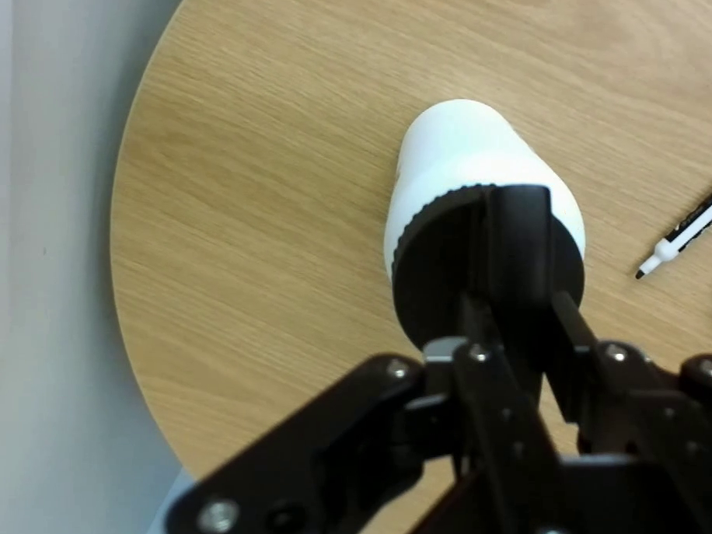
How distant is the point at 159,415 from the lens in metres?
0.552

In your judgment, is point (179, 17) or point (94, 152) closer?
point (179, 17)

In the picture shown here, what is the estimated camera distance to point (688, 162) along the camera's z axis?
0.410 metres

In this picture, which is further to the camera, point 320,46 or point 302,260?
point 302,260

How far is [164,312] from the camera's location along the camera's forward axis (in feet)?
1.661

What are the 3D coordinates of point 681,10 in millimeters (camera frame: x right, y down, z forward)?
(223, -176, 373)

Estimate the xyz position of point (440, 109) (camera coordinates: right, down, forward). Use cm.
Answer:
(5.8, -10.8, 38.9)

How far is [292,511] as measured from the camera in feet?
0.284

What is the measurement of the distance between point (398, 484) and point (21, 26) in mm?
351

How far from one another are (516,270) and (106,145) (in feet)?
1.379

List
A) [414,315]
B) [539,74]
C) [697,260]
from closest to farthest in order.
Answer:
1. [414,315]
2. [539,74]
3. [697,260]

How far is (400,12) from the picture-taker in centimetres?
39.3

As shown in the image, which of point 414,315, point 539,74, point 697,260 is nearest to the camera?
point 414,315

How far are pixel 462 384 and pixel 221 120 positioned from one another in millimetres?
369

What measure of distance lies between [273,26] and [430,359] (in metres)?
0.341

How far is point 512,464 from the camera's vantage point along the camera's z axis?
0.084m

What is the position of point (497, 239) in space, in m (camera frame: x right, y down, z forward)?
(0.039, -0.008, 0.156)

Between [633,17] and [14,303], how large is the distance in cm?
46.9

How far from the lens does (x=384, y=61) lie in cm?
40.6

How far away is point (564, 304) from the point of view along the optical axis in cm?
15.0

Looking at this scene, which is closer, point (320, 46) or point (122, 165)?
point (320, 46)

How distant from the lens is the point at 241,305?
19.51 inches

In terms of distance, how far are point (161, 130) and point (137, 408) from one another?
382mm
